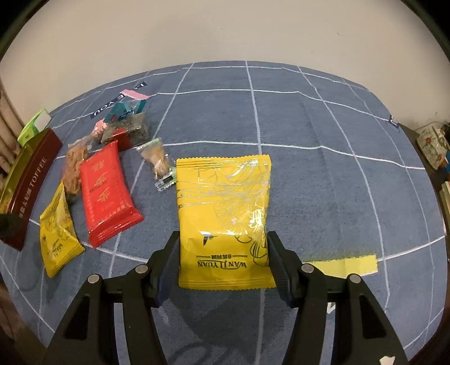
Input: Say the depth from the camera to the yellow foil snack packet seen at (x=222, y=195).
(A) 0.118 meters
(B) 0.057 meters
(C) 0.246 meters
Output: (A)
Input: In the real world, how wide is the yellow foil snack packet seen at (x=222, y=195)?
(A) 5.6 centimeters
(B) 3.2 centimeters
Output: (A)
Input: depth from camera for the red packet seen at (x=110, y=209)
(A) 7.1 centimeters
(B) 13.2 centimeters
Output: (B)
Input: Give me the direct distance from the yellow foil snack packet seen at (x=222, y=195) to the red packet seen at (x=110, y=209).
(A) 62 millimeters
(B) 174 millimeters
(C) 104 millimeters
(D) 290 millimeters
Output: (C)
